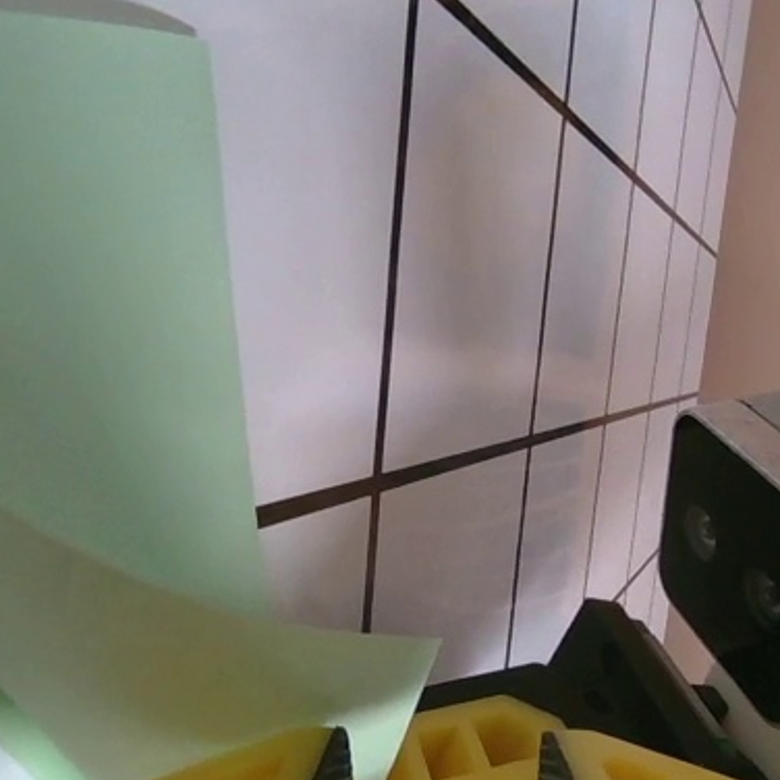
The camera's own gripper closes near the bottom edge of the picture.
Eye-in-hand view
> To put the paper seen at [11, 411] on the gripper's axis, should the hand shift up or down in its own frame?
You'd move up.
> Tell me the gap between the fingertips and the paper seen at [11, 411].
Around 6.3 cm to the paper seen at [11, 411].
